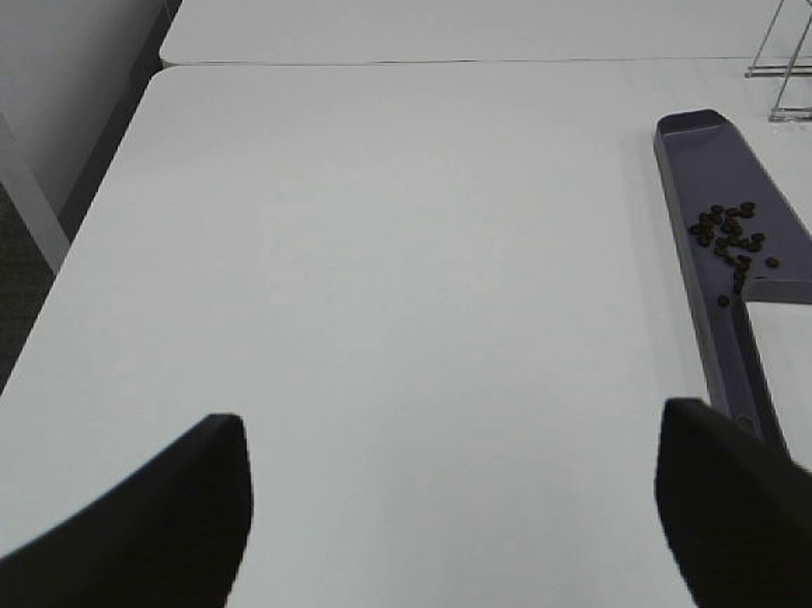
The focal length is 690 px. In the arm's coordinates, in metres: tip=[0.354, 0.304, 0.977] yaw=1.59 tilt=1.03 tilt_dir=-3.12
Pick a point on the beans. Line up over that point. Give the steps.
Beans: at (729, 238)
Going straight down, the gripper lands: below the image
Offset right in the image ≈ 0.203 m
Offset up in the image ≈ 0.265 m
Image right, in the arm's axes = (cos(yaw), sin(yaw)) = (cos(1.59), sin(1.59)) = (-0.019, 1.000)
Image up, in the arm's axes = (-sin(yaw), cos(yaw)) = (-1.000, -0.019)
Move = offset right · image right + offset up · image up = 0.203 · (-0.019, 1.000) + 0.265 · (-1.000, -0.019) = (-0.269, 0.198) m
Goal = tip + move = (0.354, 0.304) + (-0.269, 0.198) = (0.085, 0.502) m
Distance to move = √((-0.269)² + 0.198²) = 0.334 m
Lined up before the move (within 0.02 m)? 0.334 ≥ 0.02, so no
